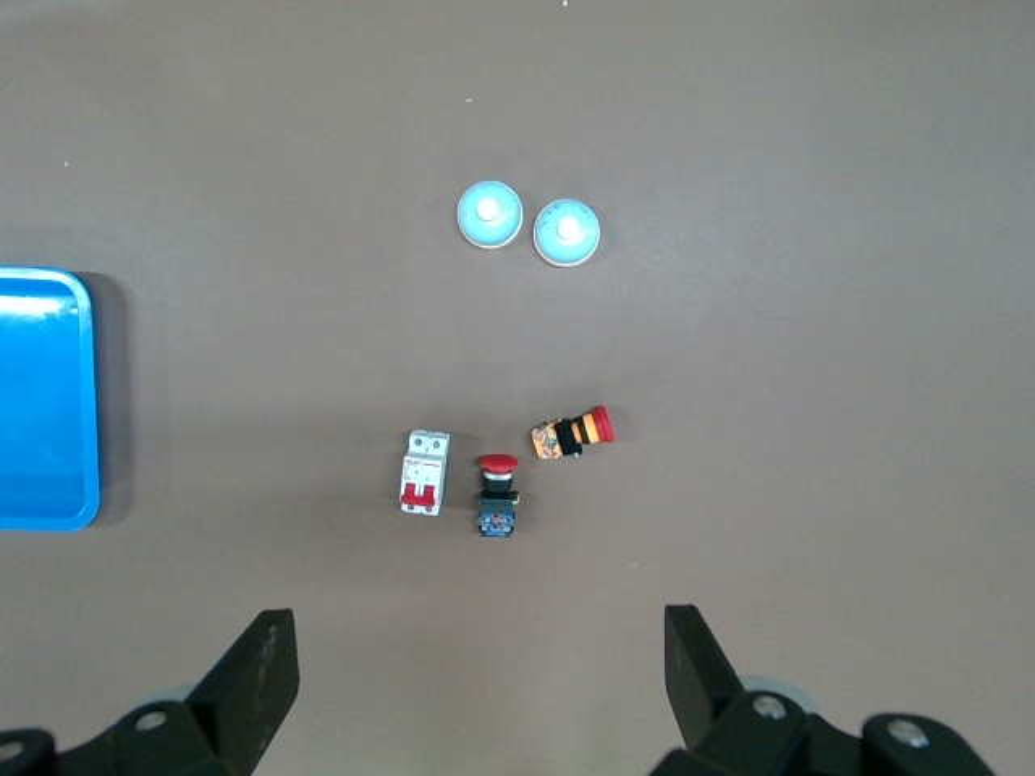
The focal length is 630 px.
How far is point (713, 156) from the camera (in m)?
0.604
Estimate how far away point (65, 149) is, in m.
0.614
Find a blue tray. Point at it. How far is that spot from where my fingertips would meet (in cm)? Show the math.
Where the fingertips would meet: pixel (480, 618), depth ≈ 16.4 cm
Blue tray: pixel (49, 395), depth ≈ 63.9 cm
Ahead = object depth − fingertip depth = 63.9 − 16.4 = 47.5 cm
Right of the fingertips ≈ -47.6 cm
Down from the fingertips ≈ -5.5 cm
Straight-line distance = √(ahead² + right² + down²) = √(47.5² + (-47.6)² + (-5.5)²) = 67.5 cm
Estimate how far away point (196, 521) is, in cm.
65.4
